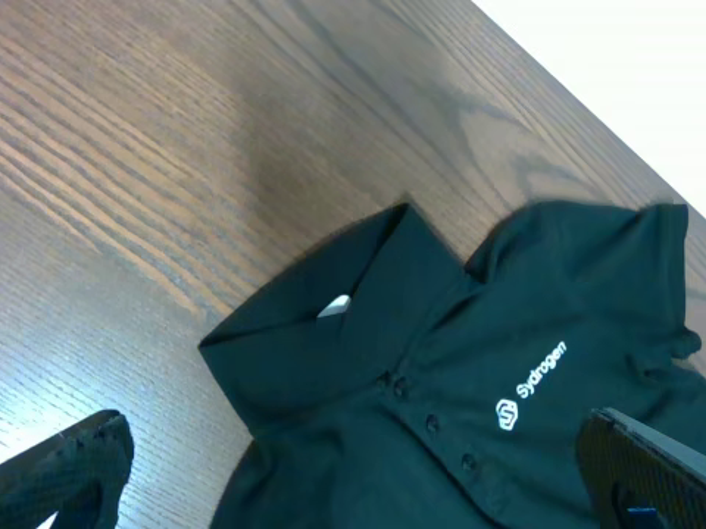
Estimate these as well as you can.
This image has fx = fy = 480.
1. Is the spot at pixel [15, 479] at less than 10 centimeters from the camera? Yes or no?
yes
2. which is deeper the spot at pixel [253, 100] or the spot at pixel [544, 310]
Of the spot at pixel [253, 100] and the spot at pixel [544, 310], the camera is farther from the spot at pixel [544, 310].
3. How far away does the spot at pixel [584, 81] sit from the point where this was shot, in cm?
Looking through the camera, the spot at pixel [584, 81] is about 42.5 centimeters away.
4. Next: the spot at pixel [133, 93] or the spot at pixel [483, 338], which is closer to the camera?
Between the spot at pixel [133, 93] and the spot at pixel [483, 338], the lens is nearest to the spot at pixel [133, 93].
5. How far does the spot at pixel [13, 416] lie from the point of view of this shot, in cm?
In this image, the depth of the spot at pixel [13, 416] is roughly 27.9 centimeters.
